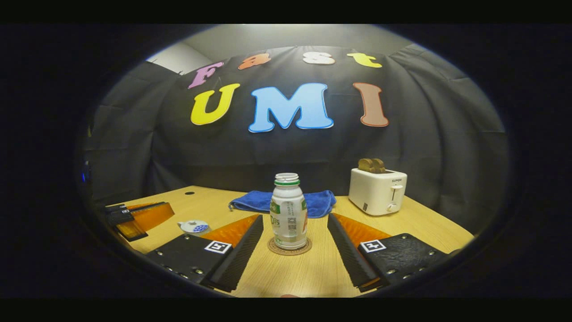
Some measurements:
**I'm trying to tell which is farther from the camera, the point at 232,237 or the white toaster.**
the white toaster

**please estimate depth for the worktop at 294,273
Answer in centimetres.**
about 18.3 cm

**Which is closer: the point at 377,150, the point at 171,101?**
the point at 377,150

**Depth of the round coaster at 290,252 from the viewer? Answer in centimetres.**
about 23.9 cm

